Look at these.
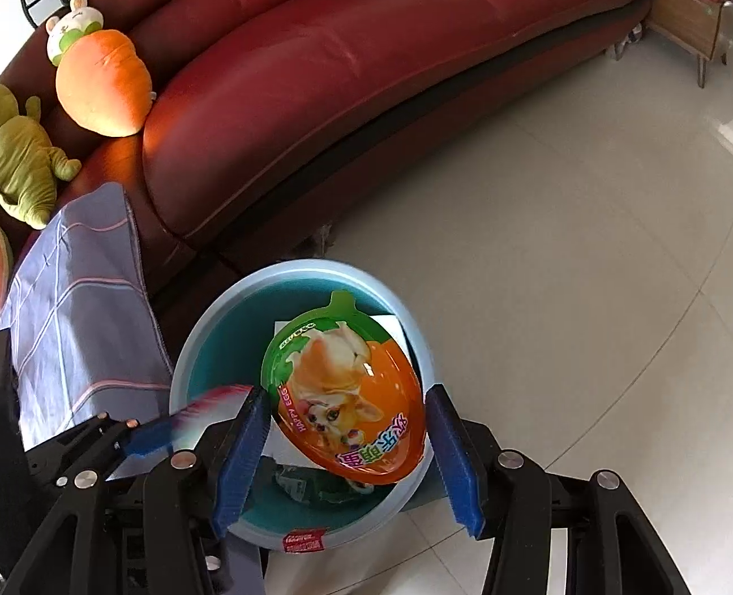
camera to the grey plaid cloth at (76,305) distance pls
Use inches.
approx. 11.4 inches
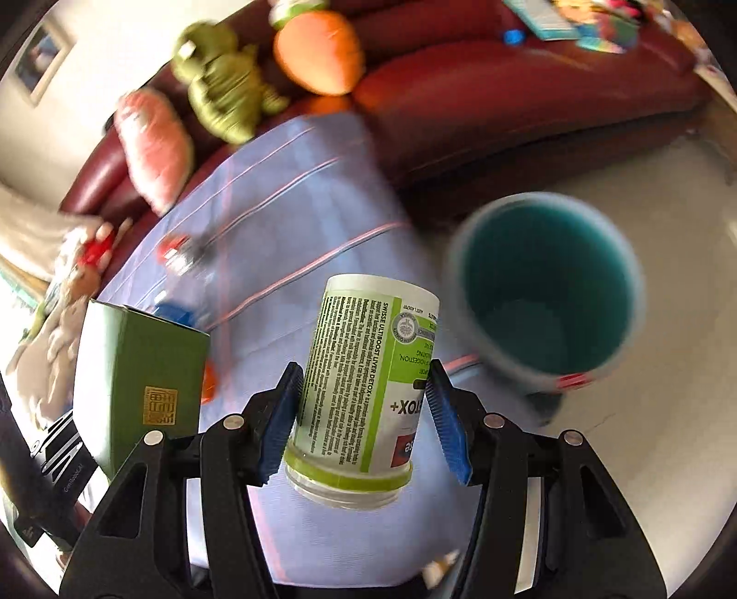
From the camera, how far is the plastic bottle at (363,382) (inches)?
approx. 3.6 inches
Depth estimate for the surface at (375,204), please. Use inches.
approx. 11.6 inches
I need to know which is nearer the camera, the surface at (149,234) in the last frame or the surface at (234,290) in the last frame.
the surface at (234,290) in the last frame
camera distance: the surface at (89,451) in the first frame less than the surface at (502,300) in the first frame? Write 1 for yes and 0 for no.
1
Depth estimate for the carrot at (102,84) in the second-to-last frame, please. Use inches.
approx. 20.3 inches
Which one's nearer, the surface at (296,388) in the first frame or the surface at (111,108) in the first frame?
the surface at (296,388) in the first frame
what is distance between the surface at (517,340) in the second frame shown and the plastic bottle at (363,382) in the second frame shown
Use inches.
approx. 16.8 inches
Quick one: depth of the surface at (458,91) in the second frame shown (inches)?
approx. 18.7 inches
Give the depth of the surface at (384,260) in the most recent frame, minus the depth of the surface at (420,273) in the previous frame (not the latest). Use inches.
-18.7 inches
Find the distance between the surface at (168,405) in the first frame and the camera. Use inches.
approx. 11.3 inches
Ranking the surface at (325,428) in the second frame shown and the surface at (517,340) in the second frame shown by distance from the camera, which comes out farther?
the surface at (517,340) in the second frame shown
